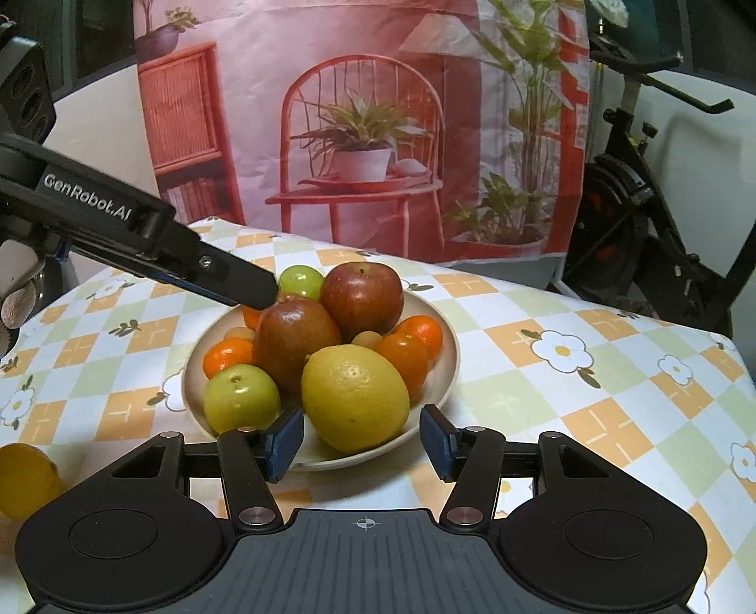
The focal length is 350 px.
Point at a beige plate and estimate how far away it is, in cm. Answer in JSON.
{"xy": [313, 450], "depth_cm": 19.5}
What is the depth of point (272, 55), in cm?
60.4
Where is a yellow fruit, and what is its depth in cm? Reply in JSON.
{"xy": [355, 399], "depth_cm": 16.6}
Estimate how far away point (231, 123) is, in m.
0.682
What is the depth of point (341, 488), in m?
0.181
